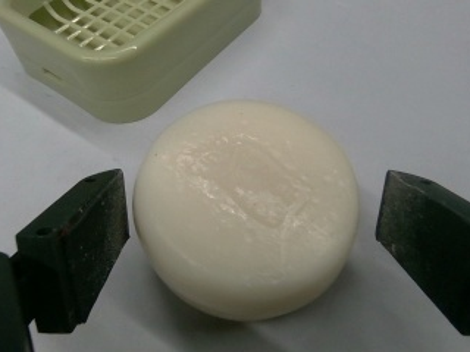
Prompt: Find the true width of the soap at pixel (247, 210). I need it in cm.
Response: 6.1

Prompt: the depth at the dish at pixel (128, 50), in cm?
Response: 12.1

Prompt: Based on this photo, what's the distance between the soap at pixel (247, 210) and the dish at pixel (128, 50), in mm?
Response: 81

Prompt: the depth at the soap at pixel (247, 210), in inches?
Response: 3.3

